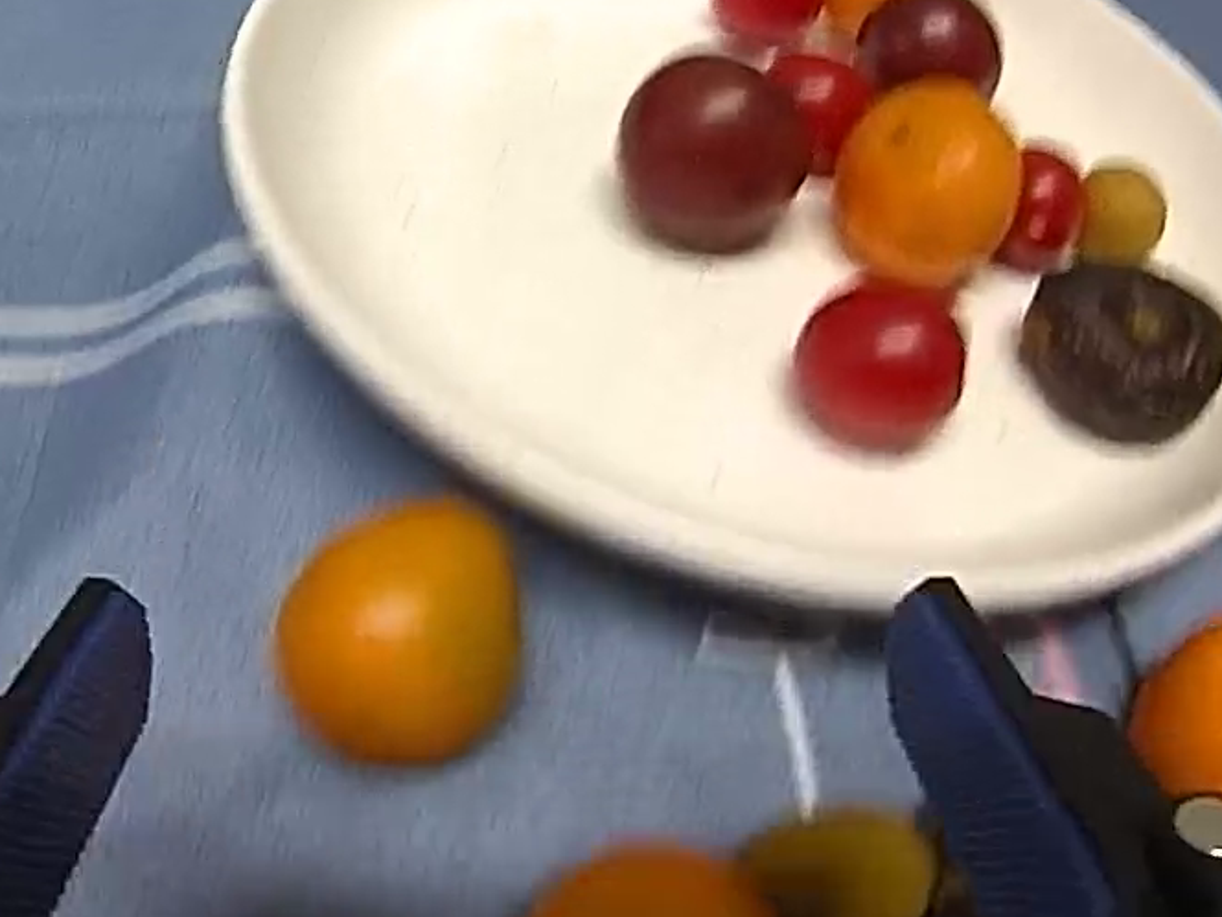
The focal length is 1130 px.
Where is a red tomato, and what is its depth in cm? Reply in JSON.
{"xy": [878, 365], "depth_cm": 19.6}
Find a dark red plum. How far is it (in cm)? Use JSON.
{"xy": [713, 153], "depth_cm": 22.0}
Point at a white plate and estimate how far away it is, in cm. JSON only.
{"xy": [424, 89], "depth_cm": 27.0}
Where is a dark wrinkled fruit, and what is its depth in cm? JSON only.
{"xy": [1127, 356], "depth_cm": 20.1}
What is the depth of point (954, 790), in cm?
9.2
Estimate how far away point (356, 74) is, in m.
0.262
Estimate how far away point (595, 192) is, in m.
0.255
